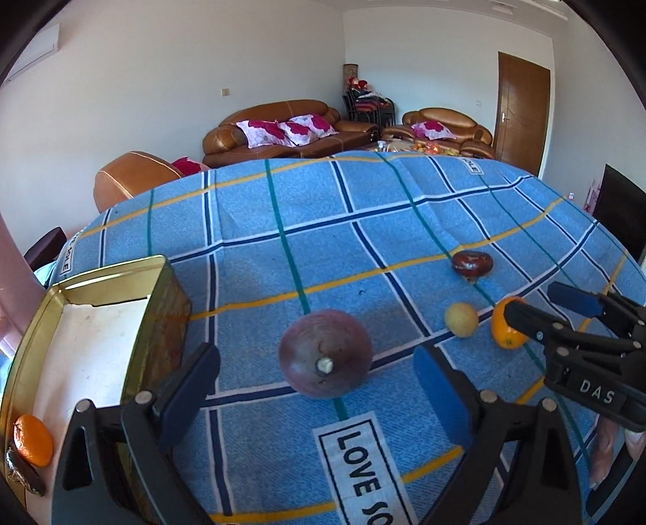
Operator: the camera and the point at (481, 137) more than 190 inches apart? Answer yes or no.
Robot: no
Operator: Please tell me the depth of the point at (378, 253) as seen from the camera.
Robot: 9.0 inches
Operator: Depth reading at the point at (480, 299)?
Robot: 7.1 inches
